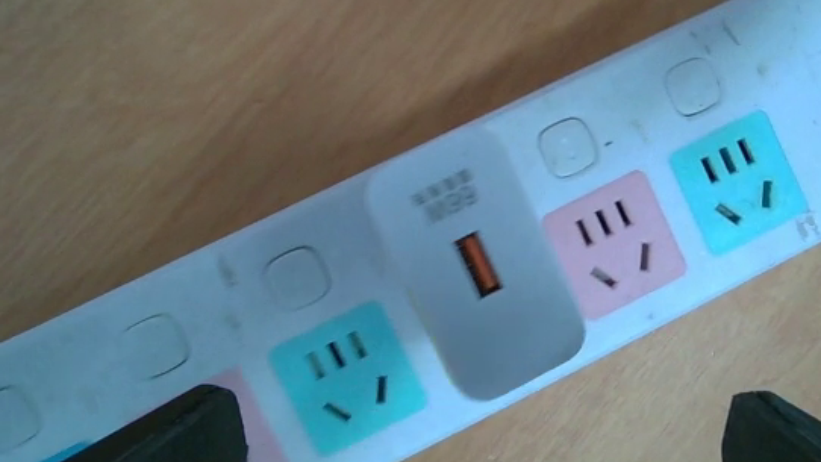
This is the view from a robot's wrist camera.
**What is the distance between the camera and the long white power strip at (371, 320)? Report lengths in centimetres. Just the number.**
16.3

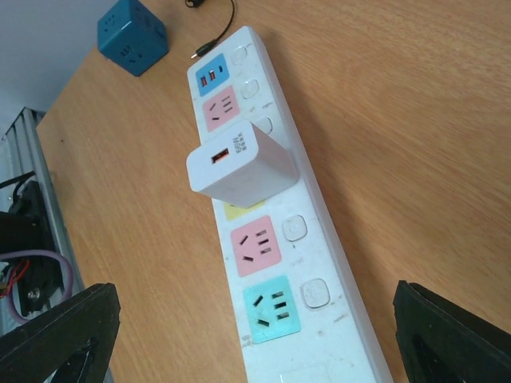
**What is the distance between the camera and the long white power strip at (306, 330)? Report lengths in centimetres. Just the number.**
17.8

